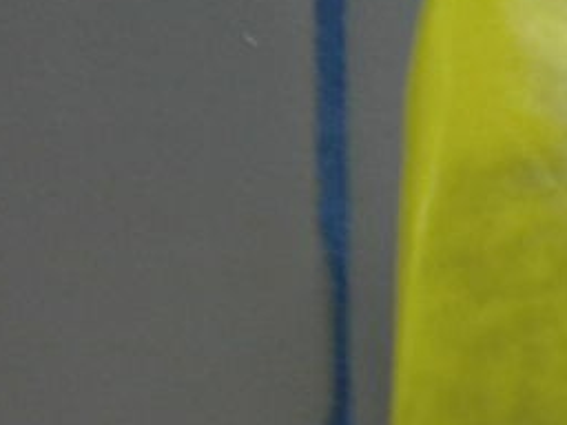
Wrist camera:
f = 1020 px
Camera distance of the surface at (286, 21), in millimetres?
It's 333 millimetres away.

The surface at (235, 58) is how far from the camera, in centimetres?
The surface at (235, 58) sits about 33.5 centimetres away.

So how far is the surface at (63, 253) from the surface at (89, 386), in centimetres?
Close to 4.3 centimetres.

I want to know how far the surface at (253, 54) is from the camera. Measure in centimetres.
Close to 33.4 centimetres.

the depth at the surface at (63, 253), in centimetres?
Its depth is about 33.9 centimetres.

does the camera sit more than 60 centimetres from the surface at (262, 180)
no

